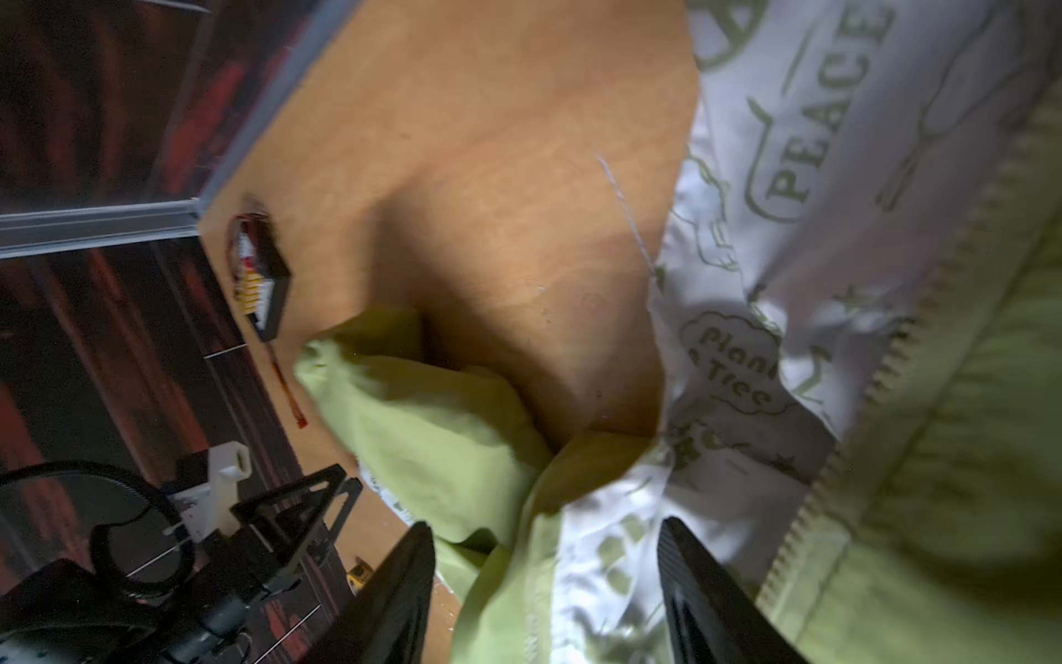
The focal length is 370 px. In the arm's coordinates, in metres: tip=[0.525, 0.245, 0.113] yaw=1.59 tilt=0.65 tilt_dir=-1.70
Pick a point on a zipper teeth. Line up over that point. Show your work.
Zipper teeth: at (975, 240)
Spot straight below the gripper: (667, 377)
Error right in the image ≈ 0.063 m
Error up in the image ≈ 0.072 m
Image right, in the arm's axes = (cos(yaw), sin(yaw)) = (cos(1.59), sin(1.59)) = (-0.019, 1.000)
Image up, in the arm's axes = (-sin(yaw), cos(yaw)) = (-1.000, -0.019)
Move = error right × image right + error up × image up = 0.063 × (-0.019, 1.000) + 0.072 × (-1.000, -0.019) = (-0.073, 0.062) m
Target = tip + move = (0.525, 0.245) + (-0.073, 0.062) = (0.452, 0.307) m
Length of the move = √((-0.073)² + 0.062²) = 0.096 m
Lined up to begin with (within 0.02 m)? 0.096 ≥ 0.02, so no
